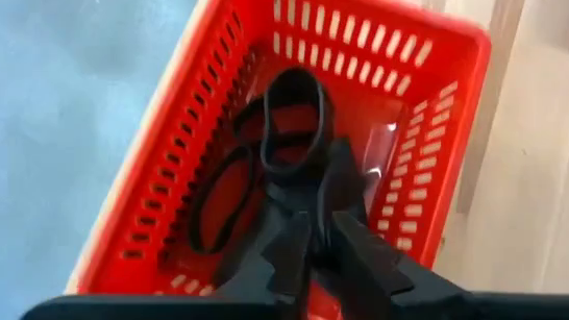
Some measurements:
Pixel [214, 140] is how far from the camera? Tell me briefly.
It's about 0.166 meters away.

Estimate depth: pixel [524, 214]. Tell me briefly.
Pixel [524, 214] sits about 0.167 meters away.

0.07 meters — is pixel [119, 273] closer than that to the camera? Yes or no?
No.

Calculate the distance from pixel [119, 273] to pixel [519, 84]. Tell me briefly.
approx 0.215 meters

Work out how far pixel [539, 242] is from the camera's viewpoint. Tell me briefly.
0.163 meters.

